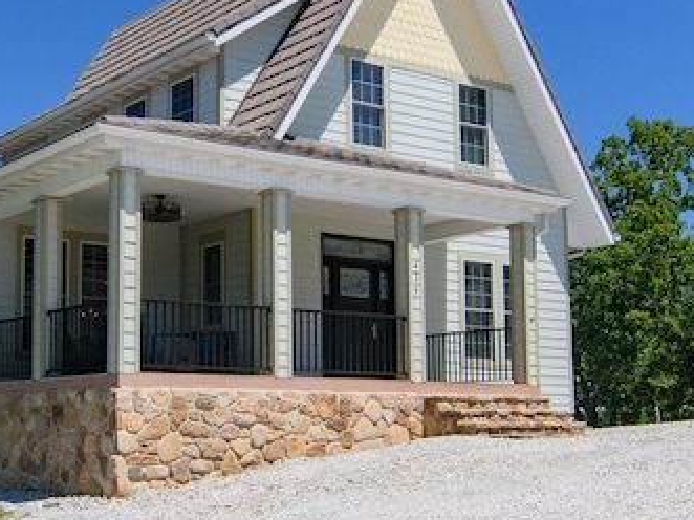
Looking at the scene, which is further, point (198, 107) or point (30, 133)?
point (30, 133)

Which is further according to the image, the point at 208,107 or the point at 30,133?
the point at 30,133

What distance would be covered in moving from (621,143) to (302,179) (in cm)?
2568

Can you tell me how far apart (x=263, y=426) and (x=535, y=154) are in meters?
8.83

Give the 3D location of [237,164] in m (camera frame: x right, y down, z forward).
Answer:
(-1.34, -1.18, 15.74)

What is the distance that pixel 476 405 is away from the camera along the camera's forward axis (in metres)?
17.7

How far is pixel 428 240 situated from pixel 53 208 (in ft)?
21.5

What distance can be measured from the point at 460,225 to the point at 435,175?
5.74ft

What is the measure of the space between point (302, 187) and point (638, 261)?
23147mm

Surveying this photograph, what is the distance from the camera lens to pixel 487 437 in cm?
1696

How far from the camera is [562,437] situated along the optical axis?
1711 cm

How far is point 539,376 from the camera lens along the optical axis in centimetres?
2094

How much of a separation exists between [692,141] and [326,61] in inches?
948

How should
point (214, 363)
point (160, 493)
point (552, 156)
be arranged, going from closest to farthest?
point (160, 493) → point (214, 363) → point (552, 156)

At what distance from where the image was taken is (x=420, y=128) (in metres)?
20.3

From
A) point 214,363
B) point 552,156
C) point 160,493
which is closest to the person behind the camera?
point 160,493

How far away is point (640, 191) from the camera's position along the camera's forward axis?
130ft

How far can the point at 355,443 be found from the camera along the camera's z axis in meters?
16.4

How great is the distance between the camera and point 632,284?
3797cm

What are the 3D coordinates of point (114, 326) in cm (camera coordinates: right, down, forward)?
(-264, 75, 1445)

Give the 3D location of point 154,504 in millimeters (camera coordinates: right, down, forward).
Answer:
(-2019, 2562, 13375)

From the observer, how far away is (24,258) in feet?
60.9
